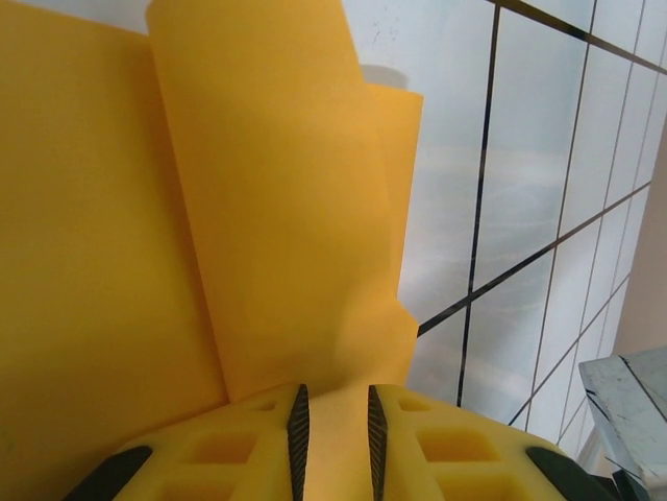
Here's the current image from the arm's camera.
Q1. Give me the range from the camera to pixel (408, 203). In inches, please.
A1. 4.4 inches

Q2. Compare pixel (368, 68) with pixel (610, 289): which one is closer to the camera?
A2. pixel (368, 68)

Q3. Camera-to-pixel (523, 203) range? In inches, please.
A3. 6.9 inches

